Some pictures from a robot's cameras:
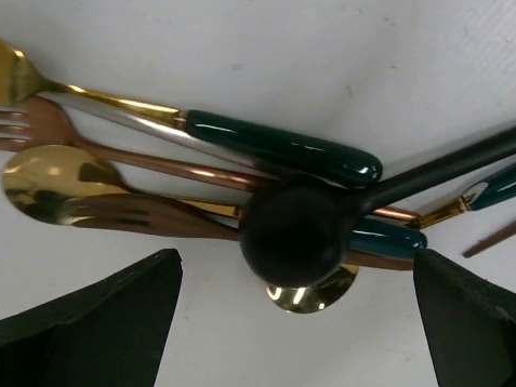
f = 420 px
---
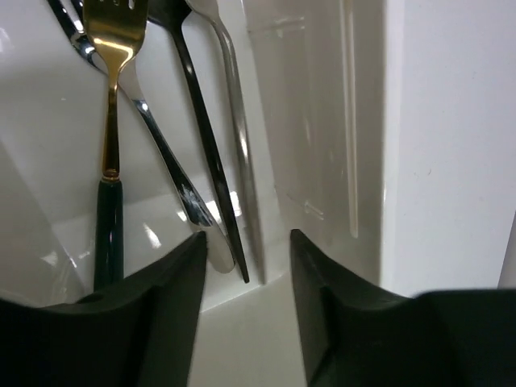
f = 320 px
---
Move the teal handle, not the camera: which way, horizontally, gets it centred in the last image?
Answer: right
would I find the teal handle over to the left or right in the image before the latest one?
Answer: right
